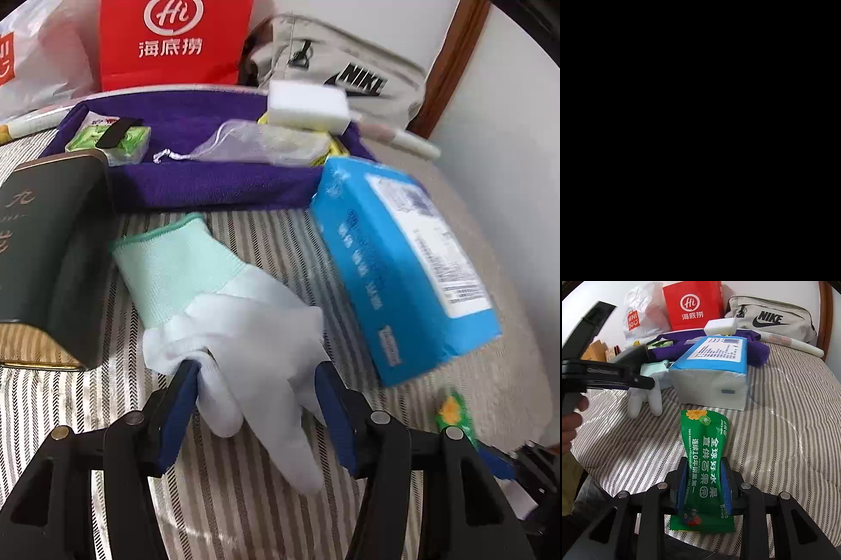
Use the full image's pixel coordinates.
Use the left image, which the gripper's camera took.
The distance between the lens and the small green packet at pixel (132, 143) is 183 millimetres.
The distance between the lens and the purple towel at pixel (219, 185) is 174 millimetres.
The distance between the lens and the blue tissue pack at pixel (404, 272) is 129 millimetres.
